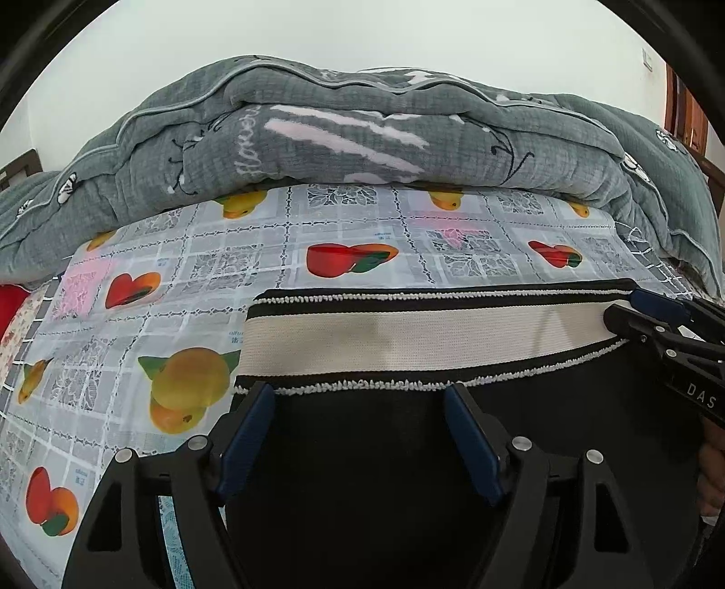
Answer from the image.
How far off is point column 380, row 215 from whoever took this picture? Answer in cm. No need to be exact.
approx. 29 cm

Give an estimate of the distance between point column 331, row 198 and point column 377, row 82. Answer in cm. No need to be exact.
approx. 18 cm

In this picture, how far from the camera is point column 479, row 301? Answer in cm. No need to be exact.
approx. 13 cm

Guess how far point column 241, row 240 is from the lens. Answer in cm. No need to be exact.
approx. 26 cm

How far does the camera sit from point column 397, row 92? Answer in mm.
approx. 254 mm

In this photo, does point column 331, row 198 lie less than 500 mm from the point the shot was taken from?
yep

